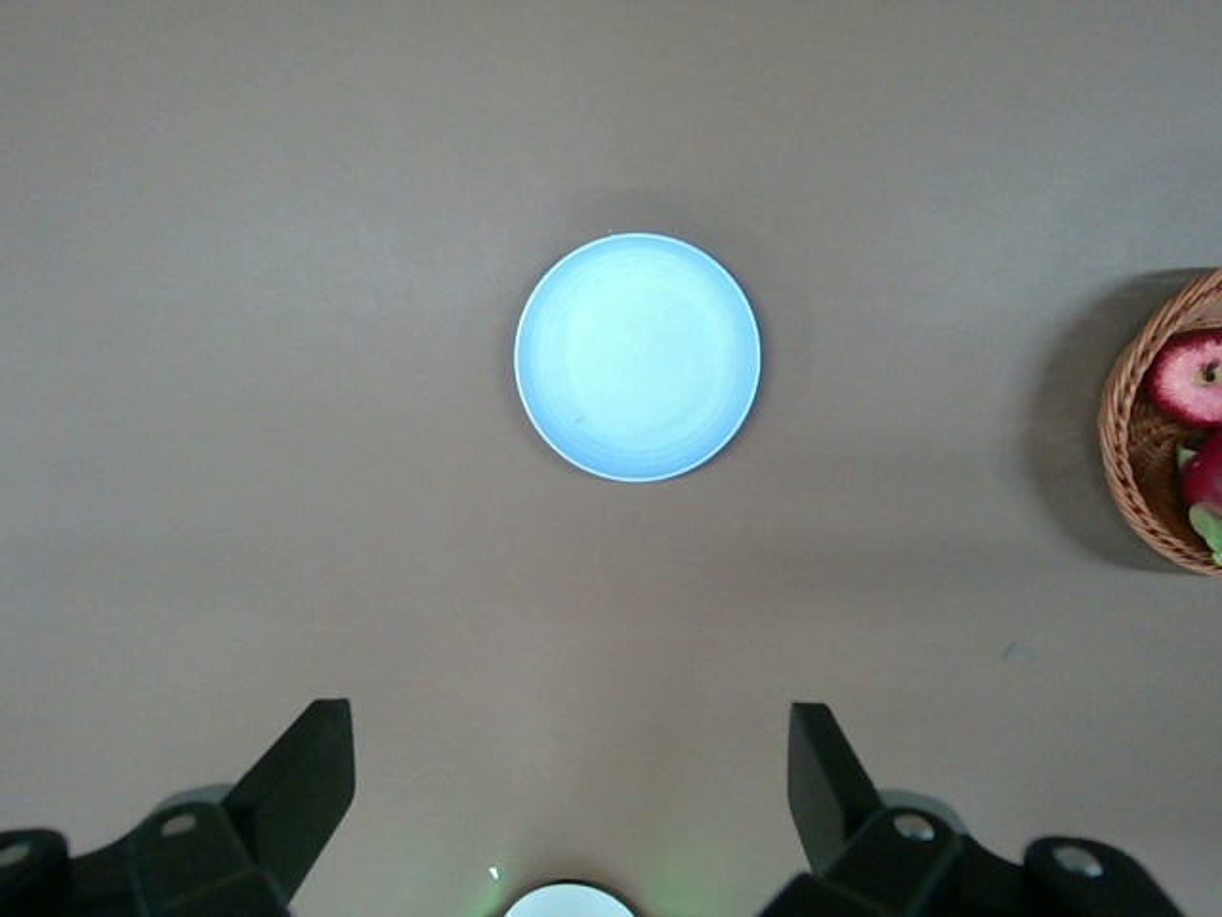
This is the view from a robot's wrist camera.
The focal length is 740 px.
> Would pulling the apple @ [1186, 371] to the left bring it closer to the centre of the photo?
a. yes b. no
a
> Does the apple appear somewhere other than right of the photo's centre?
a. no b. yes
a
